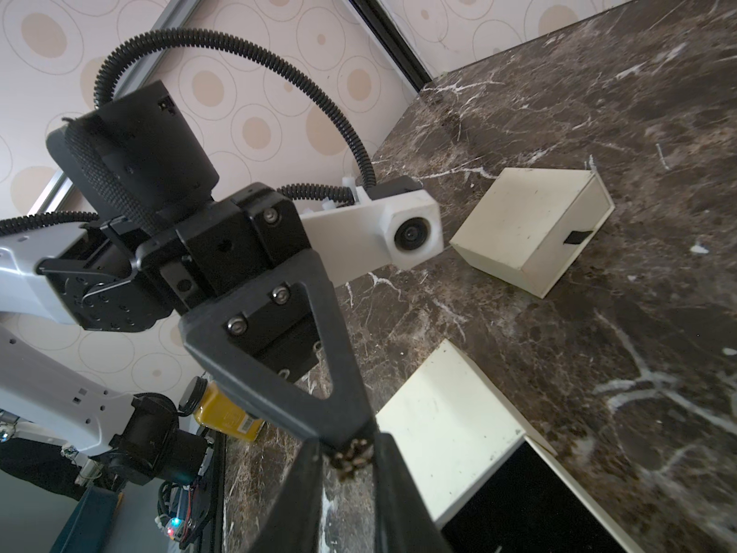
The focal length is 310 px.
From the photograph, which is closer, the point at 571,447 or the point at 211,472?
the point at 571,447

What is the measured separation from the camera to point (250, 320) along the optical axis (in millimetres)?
130

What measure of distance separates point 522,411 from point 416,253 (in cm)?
11.8

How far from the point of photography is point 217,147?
2.011 ft

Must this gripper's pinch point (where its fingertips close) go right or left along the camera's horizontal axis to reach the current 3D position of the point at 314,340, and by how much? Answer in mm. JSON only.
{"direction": "left", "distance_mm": 21}

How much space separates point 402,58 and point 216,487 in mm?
816

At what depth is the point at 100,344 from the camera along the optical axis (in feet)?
2.102

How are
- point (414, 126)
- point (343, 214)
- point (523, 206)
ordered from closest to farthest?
point (343, 214) → point (523, 206) → point (414, 126)

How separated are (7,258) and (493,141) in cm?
46.3

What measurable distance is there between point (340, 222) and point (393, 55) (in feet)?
2.173

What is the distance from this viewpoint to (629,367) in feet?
0.590

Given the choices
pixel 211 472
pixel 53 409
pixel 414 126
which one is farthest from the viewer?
pixel 414 126

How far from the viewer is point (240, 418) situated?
398mm

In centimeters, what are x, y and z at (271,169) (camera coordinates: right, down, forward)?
(-21.5, -21.8, 66.4)

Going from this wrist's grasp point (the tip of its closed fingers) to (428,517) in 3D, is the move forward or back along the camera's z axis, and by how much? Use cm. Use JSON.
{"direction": "back", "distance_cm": 2.9}

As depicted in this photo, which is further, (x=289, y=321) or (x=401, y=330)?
(x=401, y=330)

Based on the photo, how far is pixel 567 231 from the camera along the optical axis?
222 mm

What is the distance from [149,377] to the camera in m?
0.700

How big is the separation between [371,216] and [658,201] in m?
0.194

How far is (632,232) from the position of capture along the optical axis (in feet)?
0.709

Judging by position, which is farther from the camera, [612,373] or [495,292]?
[495,292]

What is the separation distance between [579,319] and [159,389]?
851mm

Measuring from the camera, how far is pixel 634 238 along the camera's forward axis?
21.4 centimetres

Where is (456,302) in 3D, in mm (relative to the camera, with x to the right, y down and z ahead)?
(79, 22, 290)

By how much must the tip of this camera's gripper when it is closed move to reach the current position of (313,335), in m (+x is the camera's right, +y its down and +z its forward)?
(-0.021, -0.024, 0.054)

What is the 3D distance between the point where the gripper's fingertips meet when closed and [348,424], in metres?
0.007

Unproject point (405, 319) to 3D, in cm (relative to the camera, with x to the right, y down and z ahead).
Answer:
(3.7, 4.1, 32.7)
